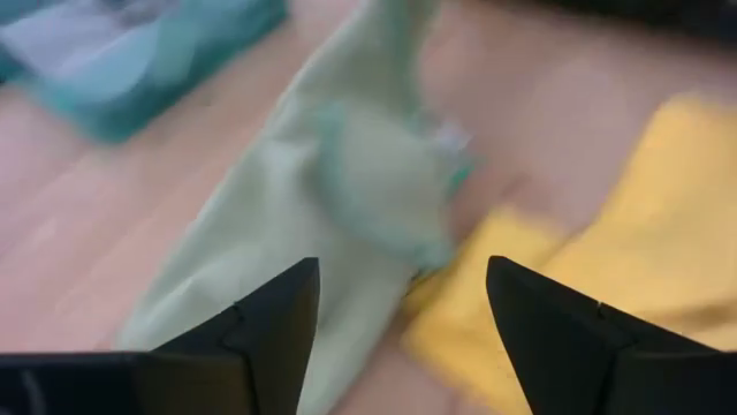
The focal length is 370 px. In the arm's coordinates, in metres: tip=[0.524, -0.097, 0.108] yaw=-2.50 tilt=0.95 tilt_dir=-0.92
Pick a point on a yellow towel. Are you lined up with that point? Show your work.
Yellow towel: pixel (651, 259)
Where the gripper would land, going straight down: (394, 360)
Offset right in the image: about 0.137 m
Offset up in the image: about 0.043 m
Image right, in the arm's axes = (cos(yaw), sin(yaw)) = (cos(-2.50), sin(-2.50)) = (-0.801, -0.598)
Image up, in the arm's axes = (-sin(yaw), cos(yaw)) = (0.598, -0.801)
Move = offset right * image right + offset up * image up = 0.137 * (-0.801, -0.598) + 0.043 * (0.598, -0.801) = (-0.084, -0.116) m
New position = tip + move = (0.524, -0.097) + (-0.084, -0.116) = (0.440, -0.213) m
Length of the move = sqrt((-0.084)^2 + (-0.116)^2) = 0.143 m
Lined up (within 0.02 m)? 0.143 >= 0.02, so no
